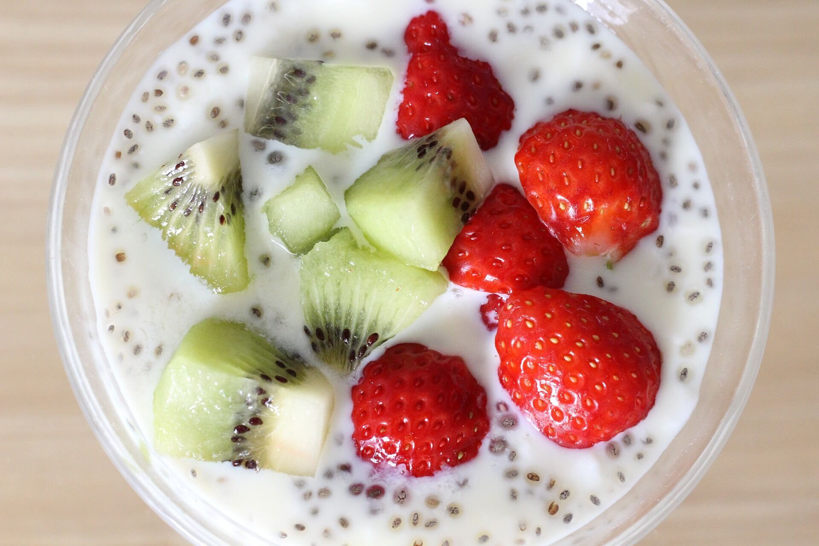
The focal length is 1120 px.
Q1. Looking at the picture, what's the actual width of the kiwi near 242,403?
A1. Roughly 2.6cm

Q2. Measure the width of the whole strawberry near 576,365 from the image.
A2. Roughly 2.7cm

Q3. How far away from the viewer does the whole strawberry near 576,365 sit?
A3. Roughly 16.7cm

